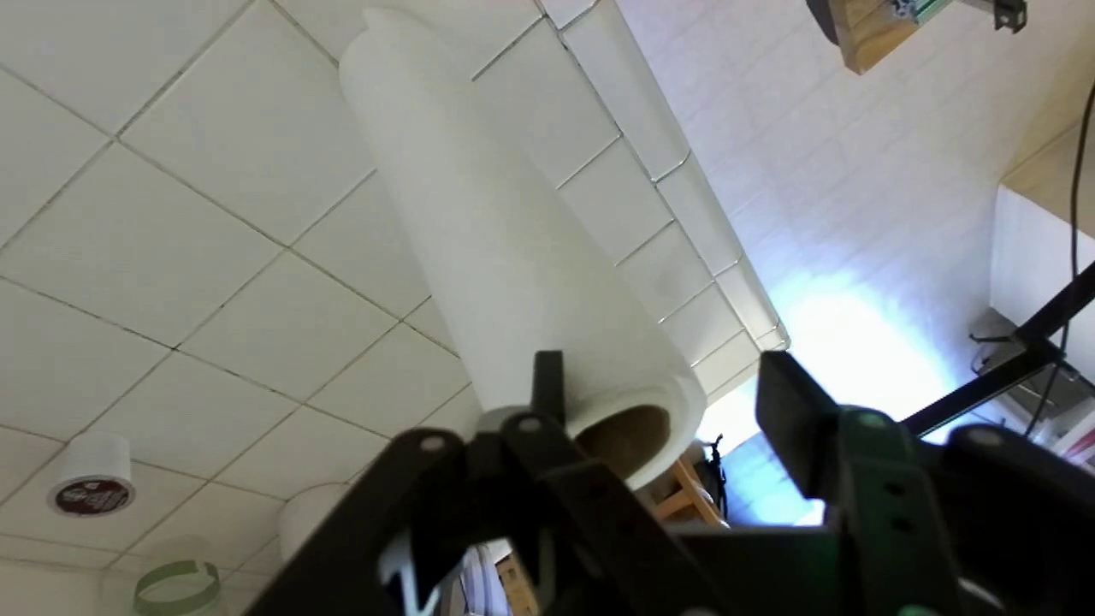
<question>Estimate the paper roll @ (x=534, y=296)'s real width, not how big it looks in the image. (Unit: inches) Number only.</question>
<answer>2.2</answer>
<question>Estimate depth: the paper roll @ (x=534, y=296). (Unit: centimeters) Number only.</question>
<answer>18.4</answer>
